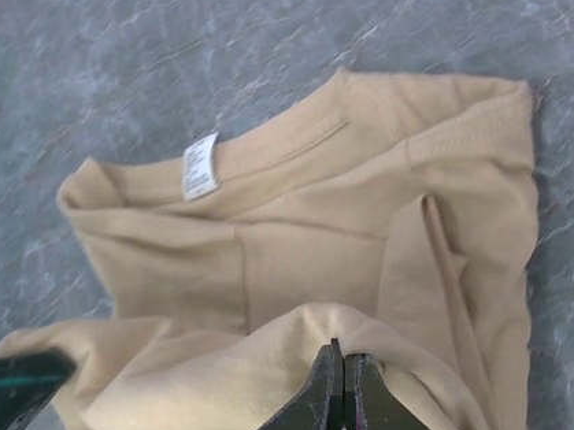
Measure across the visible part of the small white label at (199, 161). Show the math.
True size: about 3.1 cm
Edge pixels: (199, 140), (200, 196)
Size in the image = sqrt((200 - 199)^2 + (196 - 140)^2) = 56 px
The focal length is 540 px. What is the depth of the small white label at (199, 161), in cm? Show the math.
Depth = focal length * true size / size in the image = 540 * 3.1 / 56 = 29.9 cm
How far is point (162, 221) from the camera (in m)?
0.281
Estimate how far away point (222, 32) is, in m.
0.285
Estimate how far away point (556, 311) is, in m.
0.219
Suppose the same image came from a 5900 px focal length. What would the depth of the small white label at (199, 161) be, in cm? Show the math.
Depth = focal length * true size / size in the image = 5900 * 3.1 / 56 = 326.6 cm
